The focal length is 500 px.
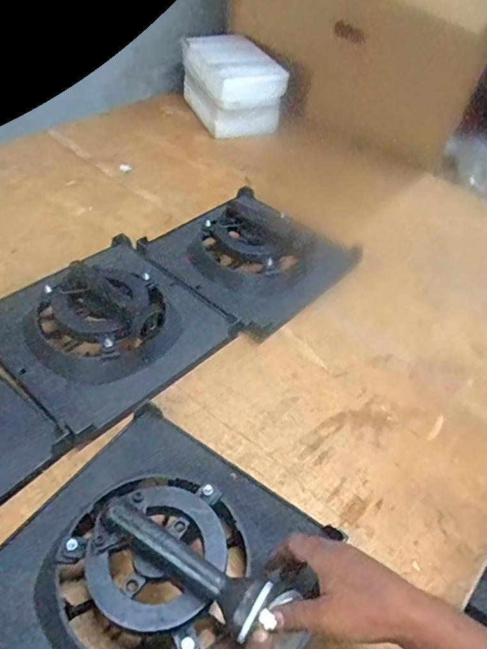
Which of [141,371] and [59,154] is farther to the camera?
[59,154]

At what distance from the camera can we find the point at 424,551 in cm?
57.3

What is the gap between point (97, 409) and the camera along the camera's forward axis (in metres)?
0.647

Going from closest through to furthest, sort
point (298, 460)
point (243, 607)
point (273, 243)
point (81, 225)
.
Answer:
point (243, 607) < point (298, 460) < point (273, 243) < point (81, 225)

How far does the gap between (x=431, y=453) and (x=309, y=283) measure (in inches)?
13.08

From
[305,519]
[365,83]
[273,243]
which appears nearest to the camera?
[305,519]

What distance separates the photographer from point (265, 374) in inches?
29.10

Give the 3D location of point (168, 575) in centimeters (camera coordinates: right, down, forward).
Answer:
(-7.1, 23.7, 47.0)

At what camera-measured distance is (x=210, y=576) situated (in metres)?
0.443

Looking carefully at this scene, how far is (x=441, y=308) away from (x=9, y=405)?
0.685 metres

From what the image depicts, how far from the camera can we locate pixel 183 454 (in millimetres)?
615

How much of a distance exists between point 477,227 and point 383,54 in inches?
19.72

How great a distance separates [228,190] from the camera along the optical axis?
108.9 centimetres

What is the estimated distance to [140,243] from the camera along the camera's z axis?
0.879 metres

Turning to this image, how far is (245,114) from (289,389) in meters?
0.746

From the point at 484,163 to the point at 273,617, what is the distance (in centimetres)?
165.6

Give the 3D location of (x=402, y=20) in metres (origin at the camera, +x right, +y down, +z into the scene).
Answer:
(0.353, -0.673, 1.103)

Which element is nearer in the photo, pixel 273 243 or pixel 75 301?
pixel 75 301

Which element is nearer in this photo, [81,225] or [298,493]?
[298,493]

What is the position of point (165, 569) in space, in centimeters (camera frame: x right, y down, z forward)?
(-7.3, 23.2, 47.1)

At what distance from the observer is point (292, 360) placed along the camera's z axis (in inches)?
30.00

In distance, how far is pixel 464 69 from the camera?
1094mm

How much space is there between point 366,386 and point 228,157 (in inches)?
27.06
